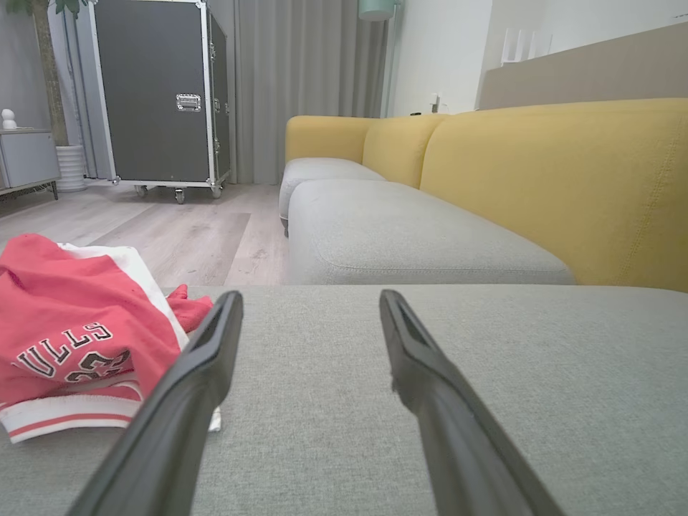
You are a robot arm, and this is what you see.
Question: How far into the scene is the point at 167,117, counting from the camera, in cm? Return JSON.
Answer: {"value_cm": 229.7}

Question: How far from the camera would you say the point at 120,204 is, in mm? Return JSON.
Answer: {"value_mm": 2362}

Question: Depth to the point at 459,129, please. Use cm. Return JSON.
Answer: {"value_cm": 142.4}

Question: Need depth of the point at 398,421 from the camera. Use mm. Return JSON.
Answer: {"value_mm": 243}

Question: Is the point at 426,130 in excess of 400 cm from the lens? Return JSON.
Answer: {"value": false}

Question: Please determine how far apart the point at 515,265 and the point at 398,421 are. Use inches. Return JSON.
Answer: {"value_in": 23.2}

